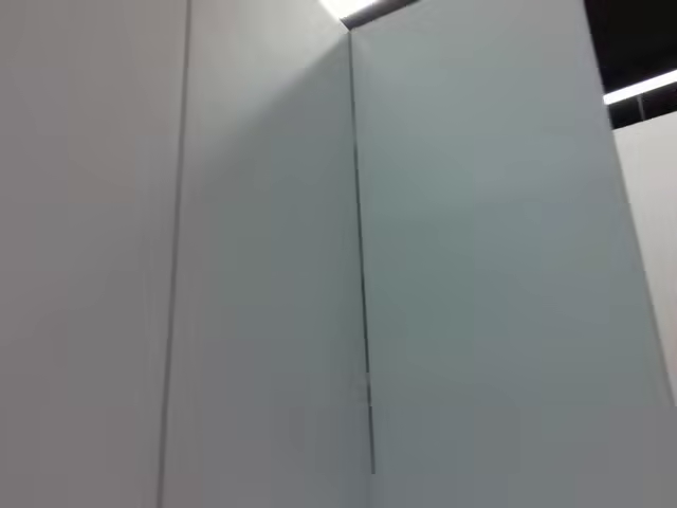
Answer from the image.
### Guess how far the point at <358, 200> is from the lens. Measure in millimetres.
1020 millimetres

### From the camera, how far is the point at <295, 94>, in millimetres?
913 millimetres

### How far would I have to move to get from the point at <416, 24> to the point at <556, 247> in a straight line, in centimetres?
44.4 centimetres

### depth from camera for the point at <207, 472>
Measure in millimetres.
640 millimetres

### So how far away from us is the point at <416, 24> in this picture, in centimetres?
103.7 centimetres

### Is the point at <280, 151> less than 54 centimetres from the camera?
no

